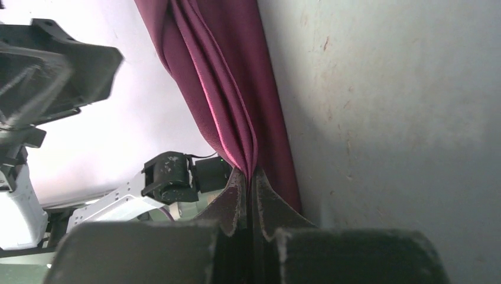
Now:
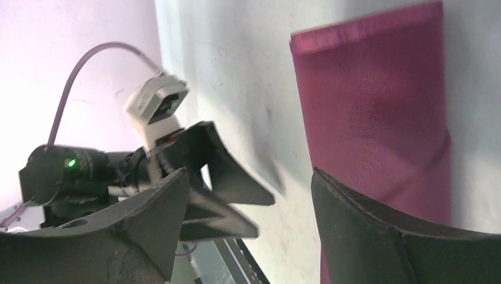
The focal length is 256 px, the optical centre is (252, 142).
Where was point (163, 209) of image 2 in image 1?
on the gripper
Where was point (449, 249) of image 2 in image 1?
on the gripper
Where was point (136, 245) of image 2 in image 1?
on the gripper
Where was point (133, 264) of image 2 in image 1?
on the gripper
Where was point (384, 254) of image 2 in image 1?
on the gripper
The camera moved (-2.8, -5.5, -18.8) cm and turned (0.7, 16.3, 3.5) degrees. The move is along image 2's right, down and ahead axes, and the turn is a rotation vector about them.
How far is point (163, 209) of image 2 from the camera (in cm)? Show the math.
Same point in image 1: it moves with the camera, so can't triangulate
Depth by eye ≈ 10.3 cm
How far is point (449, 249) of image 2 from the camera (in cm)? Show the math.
Same point in image 1: it moves with the camera, so can't triangulate
Depth by eye ≈ 4.6 cm
